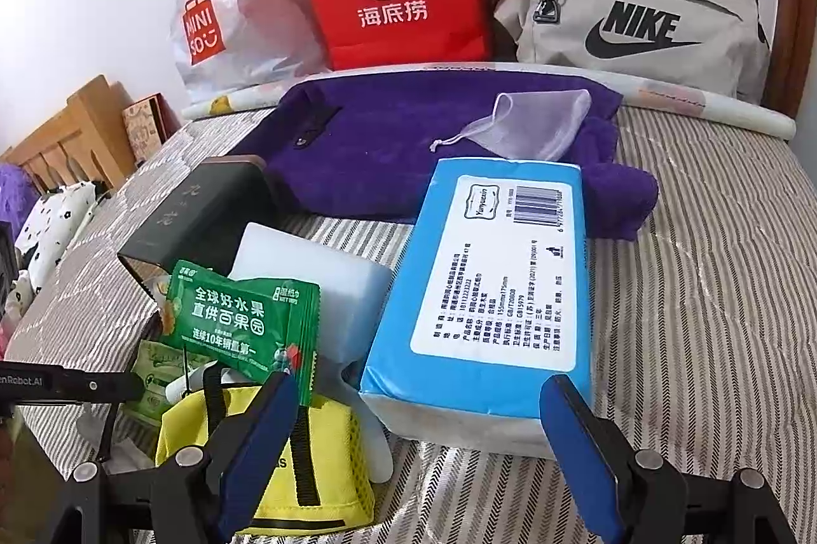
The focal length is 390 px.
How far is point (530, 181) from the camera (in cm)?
20.7
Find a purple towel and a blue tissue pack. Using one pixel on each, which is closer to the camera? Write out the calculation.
Purple towel: at (346, 143), depth ≈ 37.5 cm
Blue tissue pack: at (487, 312), depth ≈ 15.5 cm
Depths: 15.5 < 37.5
Closer: blue tissue pack
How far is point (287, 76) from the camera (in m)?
0.490
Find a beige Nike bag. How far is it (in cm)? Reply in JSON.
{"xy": [575, 6], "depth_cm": 34.3}
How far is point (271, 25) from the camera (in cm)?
44.0
